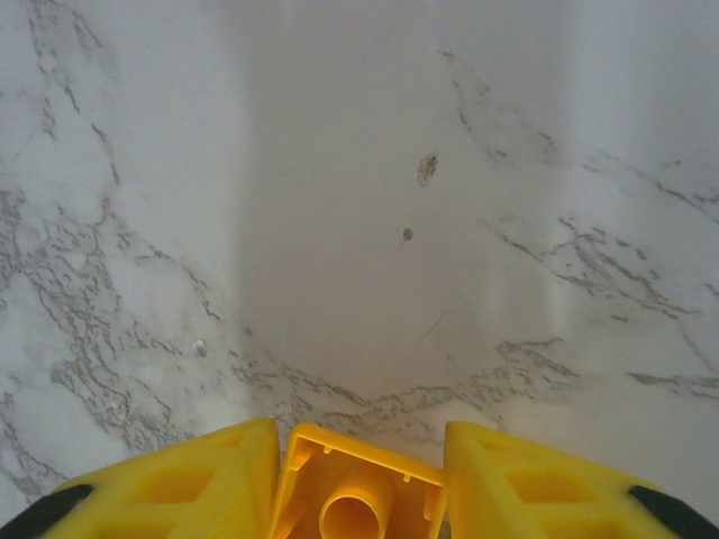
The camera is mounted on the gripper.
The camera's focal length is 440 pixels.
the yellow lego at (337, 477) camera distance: 0.094 m
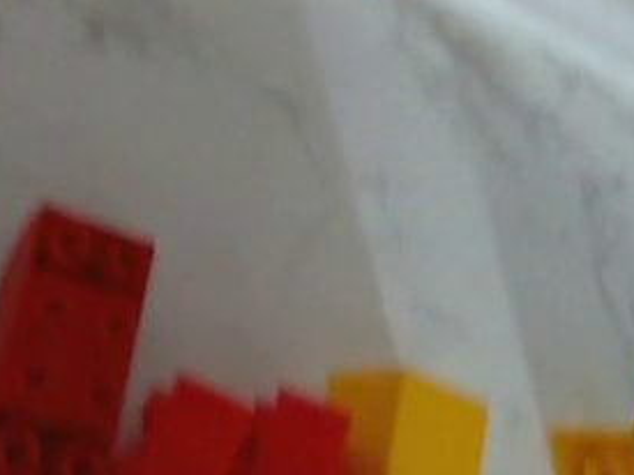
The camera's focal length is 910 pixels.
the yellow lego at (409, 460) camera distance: 0.246 m
